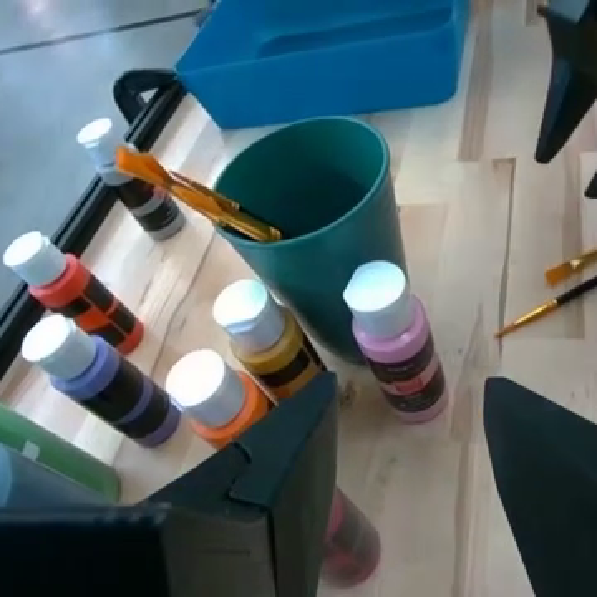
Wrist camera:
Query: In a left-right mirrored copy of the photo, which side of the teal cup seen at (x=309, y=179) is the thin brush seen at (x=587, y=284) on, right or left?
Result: left
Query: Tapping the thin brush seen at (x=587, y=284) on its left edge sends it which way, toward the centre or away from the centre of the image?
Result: away from the centre
